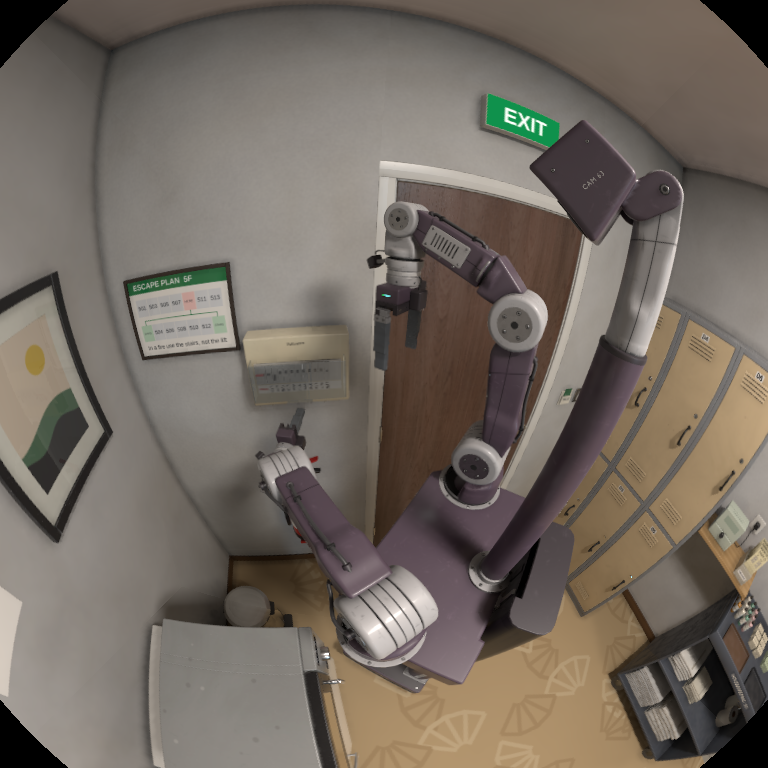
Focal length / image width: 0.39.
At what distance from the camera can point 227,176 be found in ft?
1.976

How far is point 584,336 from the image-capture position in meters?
1.183

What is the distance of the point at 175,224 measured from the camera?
628mm

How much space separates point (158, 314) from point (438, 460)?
1326 mm

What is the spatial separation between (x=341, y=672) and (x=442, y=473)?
1438 mm

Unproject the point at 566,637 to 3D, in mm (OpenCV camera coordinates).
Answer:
(1142, 1586, 1140)

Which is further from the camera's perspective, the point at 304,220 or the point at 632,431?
the point at 632,431

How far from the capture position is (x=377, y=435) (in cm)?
121.5

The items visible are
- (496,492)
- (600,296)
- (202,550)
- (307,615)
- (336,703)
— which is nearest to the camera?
(496,492)

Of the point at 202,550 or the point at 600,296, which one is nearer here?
the point at 600,296

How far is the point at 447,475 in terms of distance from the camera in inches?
26.16

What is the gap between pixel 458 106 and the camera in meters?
0.602

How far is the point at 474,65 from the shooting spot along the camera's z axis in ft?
1.690

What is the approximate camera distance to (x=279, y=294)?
828 mm

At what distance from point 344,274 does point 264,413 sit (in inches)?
22.58

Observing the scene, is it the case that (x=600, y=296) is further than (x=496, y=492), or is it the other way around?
(x=600, y=296)

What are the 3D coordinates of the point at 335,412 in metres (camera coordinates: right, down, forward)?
(-0.181, 0.106, 1.103)

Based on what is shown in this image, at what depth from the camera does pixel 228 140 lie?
1.782ft

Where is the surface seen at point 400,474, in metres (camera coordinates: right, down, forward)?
(0.080, 0.439, 1.407)

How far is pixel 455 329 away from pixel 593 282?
703 millimetres

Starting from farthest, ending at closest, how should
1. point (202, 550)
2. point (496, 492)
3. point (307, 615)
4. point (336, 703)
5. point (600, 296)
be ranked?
point (307, 615) > point (202, 550) > point (600, 296) > point (336, 703) > point (496, 492)

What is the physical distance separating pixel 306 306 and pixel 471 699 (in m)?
2.047

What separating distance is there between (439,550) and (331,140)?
1012 millimetres
